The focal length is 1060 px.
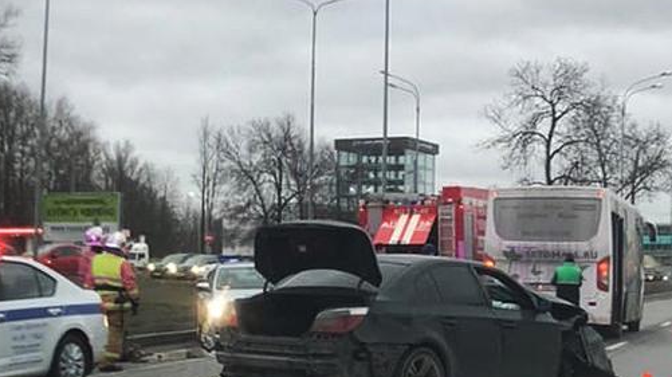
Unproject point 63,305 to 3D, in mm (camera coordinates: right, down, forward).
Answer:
(-2974, 1276, 11597)

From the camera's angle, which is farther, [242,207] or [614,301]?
[242,207]

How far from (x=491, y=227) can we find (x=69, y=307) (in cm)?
922

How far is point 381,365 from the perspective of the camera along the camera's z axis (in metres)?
9.32

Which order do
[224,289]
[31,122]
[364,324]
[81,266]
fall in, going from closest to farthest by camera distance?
[364,324] → [81,266] → [224,289] → [31,122]

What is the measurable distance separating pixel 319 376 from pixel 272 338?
2.24 ft

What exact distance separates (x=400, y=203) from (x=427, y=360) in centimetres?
1445

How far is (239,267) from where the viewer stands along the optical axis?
18.6 meters

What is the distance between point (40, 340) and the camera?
11153 millimetres

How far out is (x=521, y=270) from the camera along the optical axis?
60.8 ft

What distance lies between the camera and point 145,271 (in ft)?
187

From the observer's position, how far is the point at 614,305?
1882cm

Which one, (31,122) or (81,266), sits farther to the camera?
(31,122)

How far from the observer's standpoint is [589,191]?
60.3 feet

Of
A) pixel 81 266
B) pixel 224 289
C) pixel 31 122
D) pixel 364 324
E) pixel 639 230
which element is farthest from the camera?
pixel 31 122

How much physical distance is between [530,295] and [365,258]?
2.18 m

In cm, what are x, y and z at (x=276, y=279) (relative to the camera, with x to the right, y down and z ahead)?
(-58, 90, 1042)

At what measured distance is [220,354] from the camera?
10.0m

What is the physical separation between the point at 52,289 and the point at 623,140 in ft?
134

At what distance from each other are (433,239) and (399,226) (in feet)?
2.86

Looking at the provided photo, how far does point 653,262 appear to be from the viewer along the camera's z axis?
75.6 m

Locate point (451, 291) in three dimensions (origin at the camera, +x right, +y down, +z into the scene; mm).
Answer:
(1116, 999, 10221)

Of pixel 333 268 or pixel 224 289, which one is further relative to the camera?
pixel 224 289
